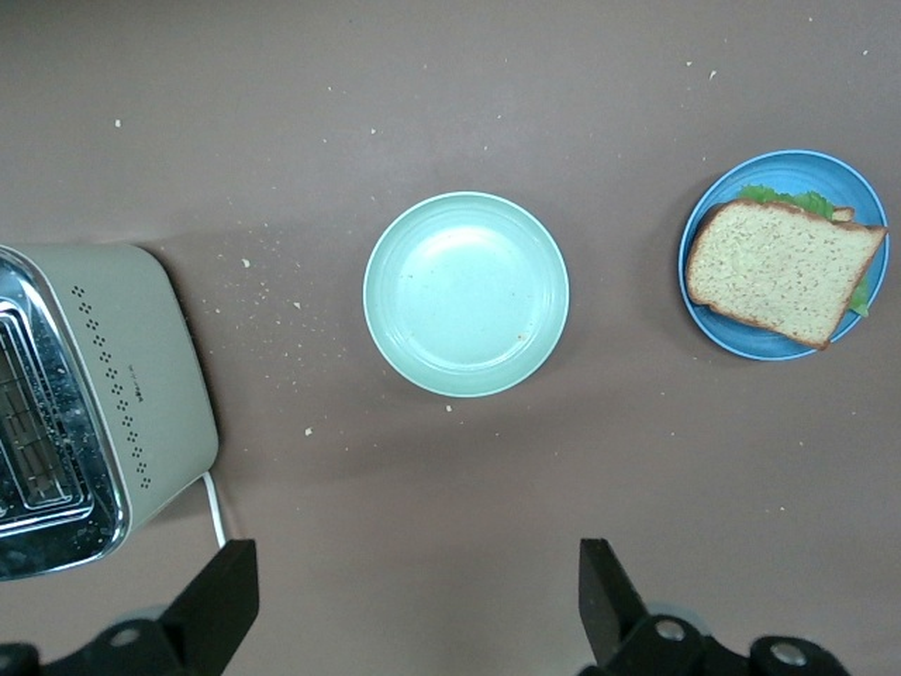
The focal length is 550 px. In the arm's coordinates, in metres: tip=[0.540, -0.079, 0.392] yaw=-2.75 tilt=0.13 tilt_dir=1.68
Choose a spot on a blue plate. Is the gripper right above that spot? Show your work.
Blue plate: at (465, 285)
Going straight down, the gripper lands at: (458, 324)
Error right in the image: about 0.007 m
Error up in the image: about 0.039 m
Image right, in the arm's axes = (cos(yaw), sin(yaw)) = (cos(-2.75), sin(-2.75)) = (-0.924, -0.382)
Image up, in the arm's axes = (-sin(yaw), cos(yaw)) = (0.382, -0.924)
Move = error right * image right + error up * image up = 0.007 * (-0.924, -0.382) + 0.039 * (0.382, -0.924) = (0.008, -0.039) m
Target = tip + move = (0.540, -0.079) + (0.008, -0.039) = (0.548, -0.118) m
Distance to move = sqrt(0.008^2 + (-0.039)^2) = 0.040 m
Lined up (within 0.02 m)? 0.040 >= 0.02, so no
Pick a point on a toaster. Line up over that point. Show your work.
Toaster: at (107, 426)
Going straight down, the gripper lands at: (458, 324)
Error right in the image: about -0.256 m
Error up in the image: about -0.041 m
Image right, in the arm's axes = (cos(yaw), sin(yaw)) = (cos(-2.75), sin(-2.75)) = (-0.924, -0.382)
Image up, in the arm's axes = (-sin(yaw), cos(yaw)) = (0.382, -0.924)
Move = error right * image right + error up * image up = -0.256 * (-0.924, -0.382) + (-0.041) * (0.382, -0.924) = (0.221, 0.136) m
Target = tip + move = (0.540, -0.079) + (0.221, 0.136) = (0.761, 0.057) m
Distance to move = sqrt(0.221^2 + 0.136^2) = 0.259 m
Lined up before moving (within 0.02 m)? 0.259 >= 0.02, so no
